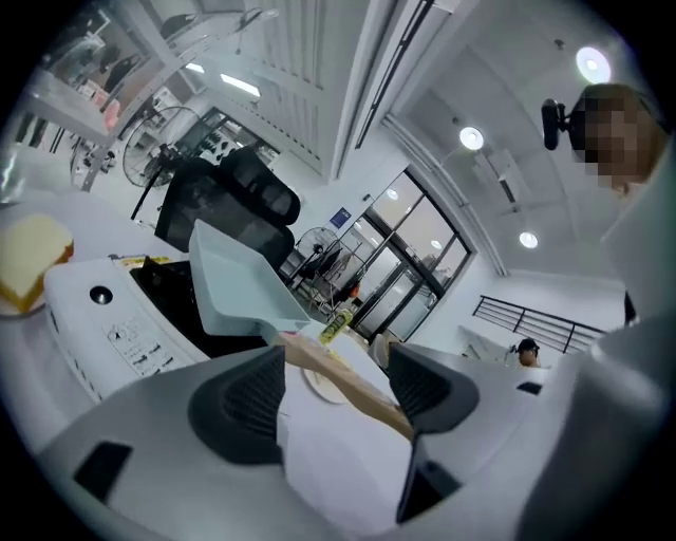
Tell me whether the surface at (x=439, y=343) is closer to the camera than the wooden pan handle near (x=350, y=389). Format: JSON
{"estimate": false}
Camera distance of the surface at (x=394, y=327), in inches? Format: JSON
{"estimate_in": 166.9}
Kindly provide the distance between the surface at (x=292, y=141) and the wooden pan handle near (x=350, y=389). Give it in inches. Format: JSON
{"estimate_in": 171.2}
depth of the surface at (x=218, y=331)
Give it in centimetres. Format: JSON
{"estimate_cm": 11.7}
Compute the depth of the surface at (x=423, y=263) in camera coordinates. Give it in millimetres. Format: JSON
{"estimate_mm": 4135}
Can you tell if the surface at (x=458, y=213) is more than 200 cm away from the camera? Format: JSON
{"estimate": true}
